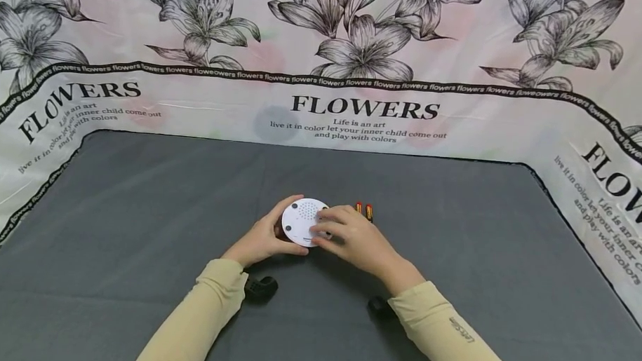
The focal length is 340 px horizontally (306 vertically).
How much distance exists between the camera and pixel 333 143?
2.606 feet

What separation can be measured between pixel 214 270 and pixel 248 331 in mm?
106

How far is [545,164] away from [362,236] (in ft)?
1.767

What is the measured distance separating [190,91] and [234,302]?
18.37 inches

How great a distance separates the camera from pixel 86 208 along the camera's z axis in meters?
0.592

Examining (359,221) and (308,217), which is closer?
(359,221)

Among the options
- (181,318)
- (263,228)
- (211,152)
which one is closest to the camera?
(181,318)

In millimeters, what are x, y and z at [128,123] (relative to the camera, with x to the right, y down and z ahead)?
(-452, -147, 741)

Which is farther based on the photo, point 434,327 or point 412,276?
point 412,276

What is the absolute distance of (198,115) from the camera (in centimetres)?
72.1

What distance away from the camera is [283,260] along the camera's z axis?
0.576 m

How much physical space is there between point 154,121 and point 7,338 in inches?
19.27

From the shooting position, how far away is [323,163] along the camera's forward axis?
793mm

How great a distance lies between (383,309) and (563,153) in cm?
53.9

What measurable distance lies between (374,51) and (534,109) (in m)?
0.359

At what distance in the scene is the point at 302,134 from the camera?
2.533 feet

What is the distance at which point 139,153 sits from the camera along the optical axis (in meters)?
0.722

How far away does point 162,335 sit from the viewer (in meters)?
0.379

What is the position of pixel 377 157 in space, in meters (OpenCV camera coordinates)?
(0.131, -0.061, 0.827)

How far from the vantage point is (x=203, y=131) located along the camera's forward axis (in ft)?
2.476

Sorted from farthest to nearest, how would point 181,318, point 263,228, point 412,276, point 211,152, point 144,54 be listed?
1. point 211,152
2. point 144,54
3. point 263,228
4. point 412,276
5. point 181,318

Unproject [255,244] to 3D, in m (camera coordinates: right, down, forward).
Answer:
(-0.101, 0.108, 0.518)

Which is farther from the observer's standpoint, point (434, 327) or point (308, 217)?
point (308, 217)
